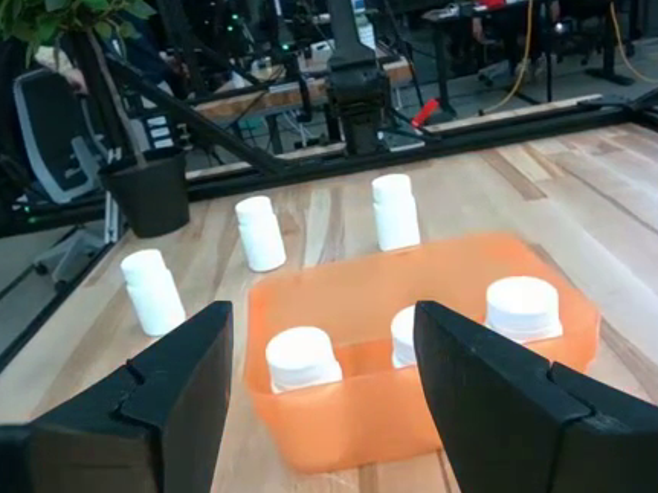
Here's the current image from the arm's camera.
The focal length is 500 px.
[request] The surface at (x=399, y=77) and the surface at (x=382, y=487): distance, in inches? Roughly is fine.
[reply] 56
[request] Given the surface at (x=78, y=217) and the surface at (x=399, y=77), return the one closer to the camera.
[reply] surface at (x=78, y=217)
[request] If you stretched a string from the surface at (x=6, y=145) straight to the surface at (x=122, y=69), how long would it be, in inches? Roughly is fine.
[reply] 10
